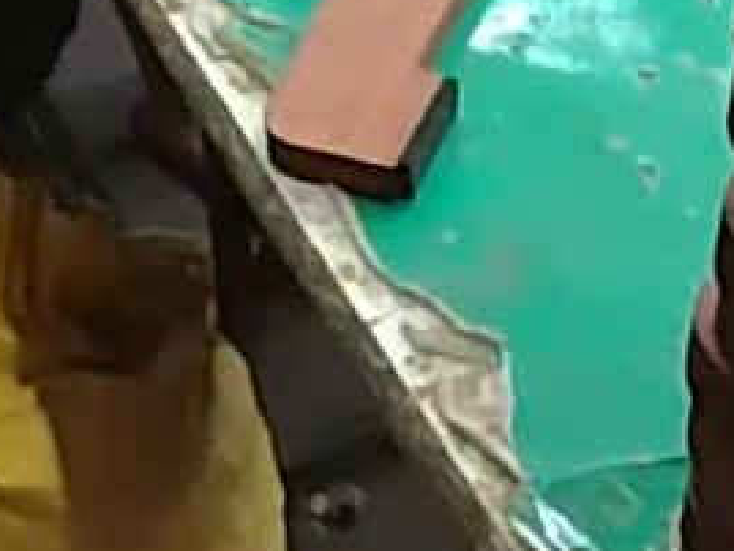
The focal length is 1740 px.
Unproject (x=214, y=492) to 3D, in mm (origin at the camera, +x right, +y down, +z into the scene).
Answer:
(-99, 141, 1138)

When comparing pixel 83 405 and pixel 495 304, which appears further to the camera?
pixel 83 405

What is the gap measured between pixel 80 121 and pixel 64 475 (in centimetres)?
67.1

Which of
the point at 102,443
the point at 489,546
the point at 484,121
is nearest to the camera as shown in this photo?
the point at 489,546

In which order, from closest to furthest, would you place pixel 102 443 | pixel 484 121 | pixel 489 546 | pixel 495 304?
pixel 489 546 → pixel 495 304 → pixel 484 121 → pixel 102 443

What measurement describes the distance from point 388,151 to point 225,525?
0.63 metres

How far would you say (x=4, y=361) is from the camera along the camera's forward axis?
1.11m

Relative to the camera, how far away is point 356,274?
558mm

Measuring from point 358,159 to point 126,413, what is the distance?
1.844ft

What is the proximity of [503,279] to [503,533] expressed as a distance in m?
0.10

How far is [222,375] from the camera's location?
1.17 meters

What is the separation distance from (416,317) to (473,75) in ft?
0.39

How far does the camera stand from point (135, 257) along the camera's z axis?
44.16 inches

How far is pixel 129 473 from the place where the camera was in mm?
1093

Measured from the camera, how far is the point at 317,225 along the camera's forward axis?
575mm

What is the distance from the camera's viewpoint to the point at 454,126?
609 millimetres

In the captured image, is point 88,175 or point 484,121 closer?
point 484,121

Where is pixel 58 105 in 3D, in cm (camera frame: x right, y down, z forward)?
(-29.8, -16.4, 166.2)

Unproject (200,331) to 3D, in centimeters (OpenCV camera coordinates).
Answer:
(-11.0, 3.7, 115.5)

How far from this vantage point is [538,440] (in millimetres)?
524

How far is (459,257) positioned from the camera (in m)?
0.57

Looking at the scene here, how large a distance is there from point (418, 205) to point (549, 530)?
139 mm

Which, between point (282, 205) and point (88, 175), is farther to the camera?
point (88, 175)
